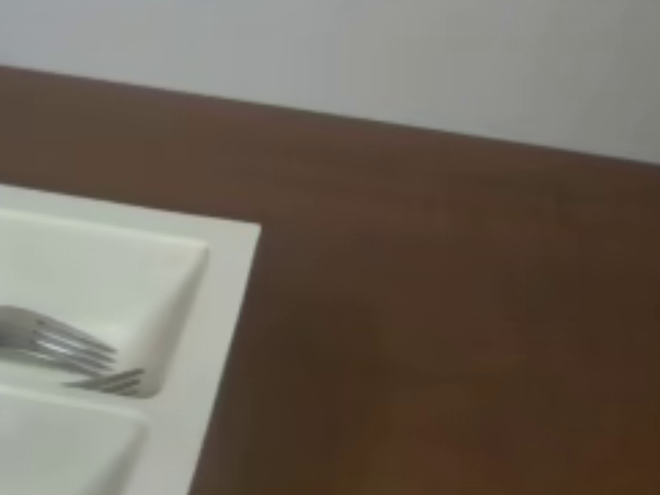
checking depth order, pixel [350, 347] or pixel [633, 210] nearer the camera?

pixel [350, 347]

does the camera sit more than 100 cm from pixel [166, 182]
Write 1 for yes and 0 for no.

0

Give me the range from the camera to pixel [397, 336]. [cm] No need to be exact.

41

